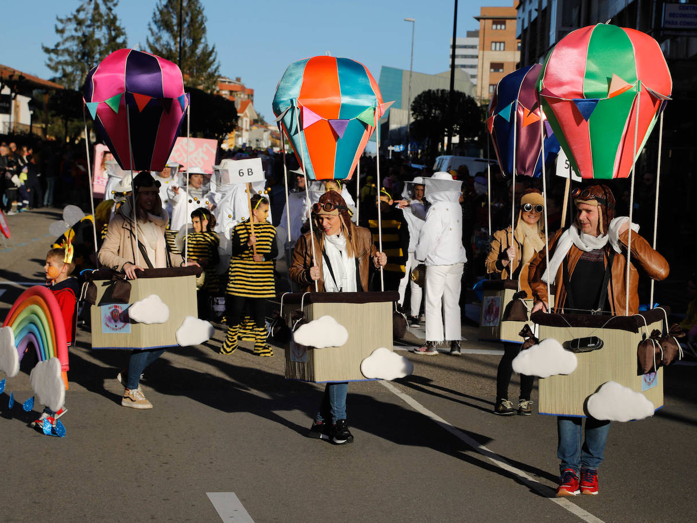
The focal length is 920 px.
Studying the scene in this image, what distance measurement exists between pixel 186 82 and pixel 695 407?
5650 centimetres

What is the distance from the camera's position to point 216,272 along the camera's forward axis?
454 inches

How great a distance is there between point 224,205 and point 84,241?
2.92 m

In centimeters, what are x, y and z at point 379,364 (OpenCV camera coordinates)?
(21, 69, 612)

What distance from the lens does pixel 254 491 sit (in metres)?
5.44

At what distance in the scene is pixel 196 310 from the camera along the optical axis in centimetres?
714

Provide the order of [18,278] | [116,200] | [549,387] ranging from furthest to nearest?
1. [18,278]
2. [116,200]
3. [549,387]

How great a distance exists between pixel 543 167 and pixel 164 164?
3.04 m

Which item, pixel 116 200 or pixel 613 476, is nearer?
pixel 613 476

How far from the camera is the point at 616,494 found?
5587 millimetres

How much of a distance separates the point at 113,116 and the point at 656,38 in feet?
48.9

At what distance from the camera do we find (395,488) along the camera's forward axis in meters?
5.58

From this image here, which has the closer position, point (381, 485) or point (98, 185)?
point (381, 485)

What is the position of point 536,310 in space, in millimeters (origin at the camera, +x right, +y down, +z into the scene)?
(1147, 298, 5607)

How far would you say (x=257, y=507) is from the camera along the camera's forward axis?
5.16 metres

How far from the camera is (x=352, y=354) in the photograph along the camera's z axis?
611 centimetres

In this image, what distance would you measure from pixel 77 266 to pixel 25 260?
291 inches

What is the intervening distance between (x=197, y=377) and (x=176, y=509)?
147 inches

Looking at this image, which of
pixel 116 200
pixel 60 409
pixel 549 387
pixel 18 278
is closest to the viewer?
pixel 549 387

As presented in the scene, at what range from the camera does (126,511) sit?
16.4 ft

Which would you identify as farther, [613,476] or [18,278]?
[18,278]

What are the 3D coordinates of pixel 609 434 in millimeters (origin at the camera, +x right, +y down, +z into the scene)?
(2018, 1336, 7099)

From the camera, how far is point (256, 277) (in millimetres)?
10314
